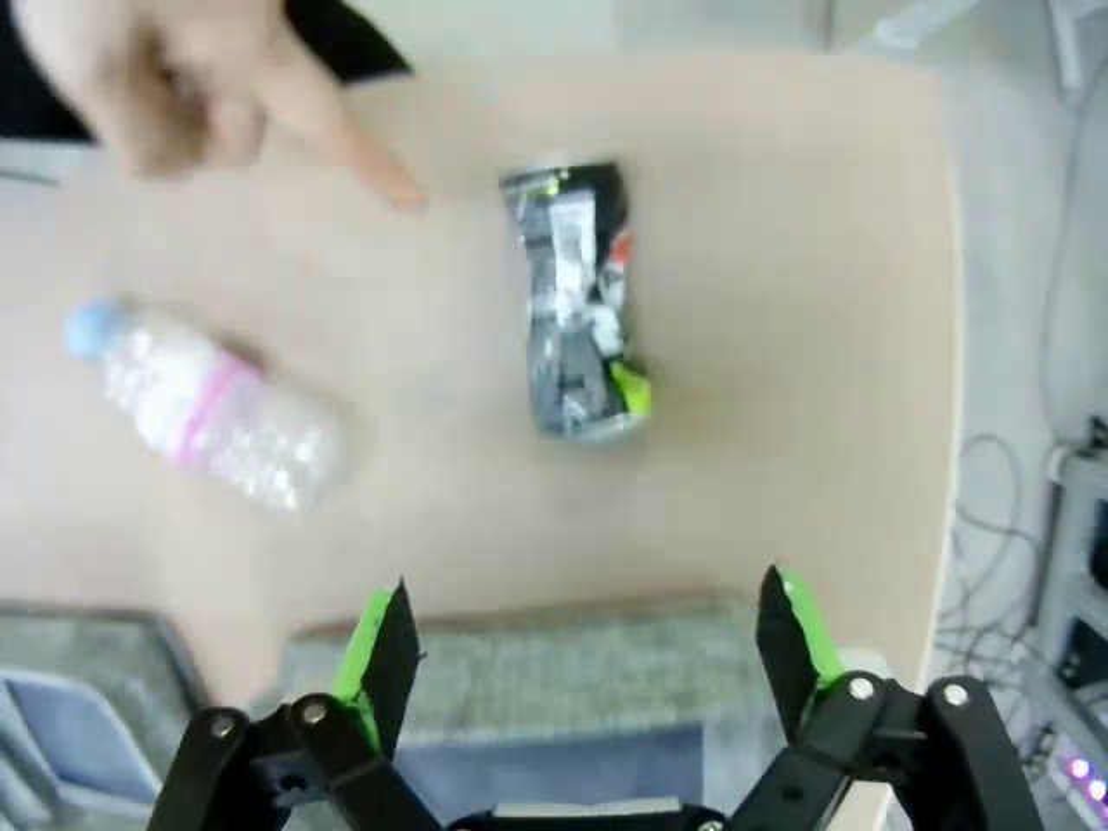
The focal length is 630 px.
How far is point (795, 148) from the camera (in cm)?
26.0
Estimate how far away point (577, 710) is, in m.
0.244
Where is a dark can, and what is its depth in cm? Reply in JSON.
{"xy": [575, 303], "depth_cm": 24.8}
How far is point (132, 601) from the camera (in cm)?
34.0
